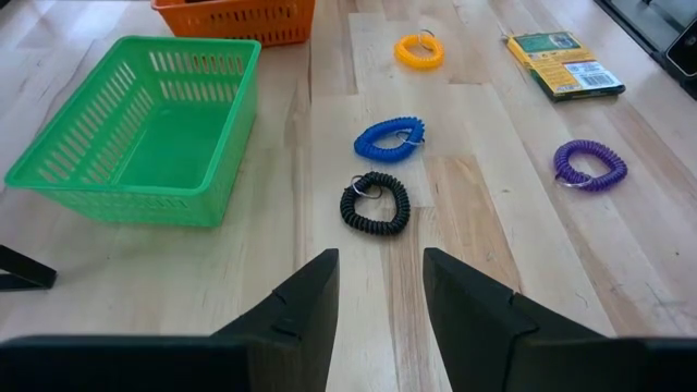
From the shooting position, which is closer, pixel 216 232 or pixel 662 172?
pixel 216 232

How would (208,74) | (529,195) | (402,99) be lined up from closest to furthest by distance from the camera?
(529,195), (208,74), (402,99)

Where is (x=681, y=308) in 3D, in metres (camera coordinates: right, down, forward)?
(0.202, 0.067, 0.214)

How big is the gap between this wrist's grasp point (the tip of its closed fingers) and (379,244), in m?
0.13

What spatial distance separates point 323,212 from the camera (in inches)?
9.86

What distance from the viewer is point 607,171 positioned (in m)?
0.28

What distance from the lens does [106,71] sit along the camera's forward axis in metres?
0.25

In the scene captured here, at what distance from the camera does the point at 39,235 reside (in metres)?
0.23

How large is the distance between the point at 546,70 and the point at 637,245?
0.614 ft

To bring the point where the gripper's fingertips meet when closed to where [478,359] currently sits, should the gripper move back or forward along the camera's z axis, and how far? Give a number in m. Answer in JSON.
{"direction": "back", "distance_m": 0.038}

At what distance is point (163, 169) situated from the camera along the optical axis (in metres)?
0.27

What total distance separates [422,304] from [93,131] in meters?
0.25

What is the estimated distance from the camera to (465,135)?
299 mm

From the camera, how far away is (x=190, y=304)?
210 millimetres

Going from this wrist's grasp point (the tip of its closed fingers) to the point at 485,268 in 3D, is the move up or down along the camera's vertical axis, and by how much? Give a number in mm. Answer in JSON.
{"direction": "down", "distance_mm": 26}

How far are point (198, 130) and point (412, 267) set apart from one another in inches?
8.05

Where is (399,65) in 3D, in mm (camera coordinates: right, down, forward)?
(48, -135, 357)

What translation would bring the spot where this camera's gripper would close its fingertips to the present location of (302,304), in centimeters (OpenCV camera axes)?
(-2.0, 0.1, -4.1)

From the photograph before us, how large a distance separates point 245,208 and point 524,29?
376mm

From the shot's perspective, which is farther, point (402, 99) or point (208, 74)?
point (402, 99)

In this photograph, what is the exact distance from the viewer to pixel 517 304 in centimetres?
7.0

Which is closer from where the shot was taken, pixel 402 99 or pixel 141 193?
pixel 141 193

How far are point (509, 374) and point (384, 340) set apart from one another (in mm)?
148

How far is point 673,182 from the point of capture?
0.894 ft

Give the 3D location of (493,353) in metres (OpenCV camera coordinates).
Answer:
(0.027, 0.029, 0.066)

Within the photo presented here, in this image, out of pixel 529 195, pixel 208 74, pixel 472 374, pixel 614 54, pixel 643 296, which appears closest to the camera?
pixel 472 374

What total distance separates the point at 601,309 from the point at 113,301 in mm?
295
